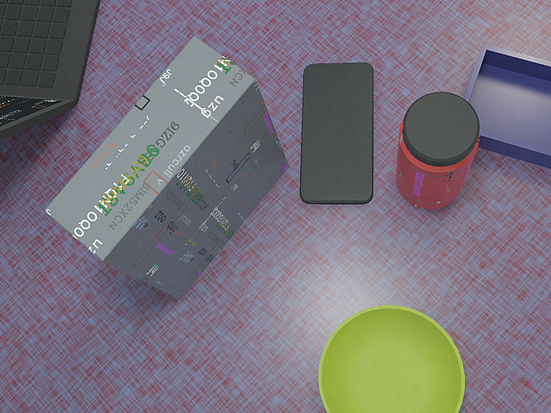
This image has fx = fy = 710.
The z-distance from the camera to the phone @ (337,133) is 700 mm.
The phone @ (337,133) and the point at (532,108) are 187 mm apart.
Depth comparison of the jar @ (436,149) and the bowl @ (390,365): the farther is the bowl.
The point at (339,115) is more remote from the camera than the box @ (175,173) by 203 mm.
The box @ (175,173) and the jar @ (436,149) are 199 mm apart.
The z-distance from the camera to the point at (410,375) is 637 mm.
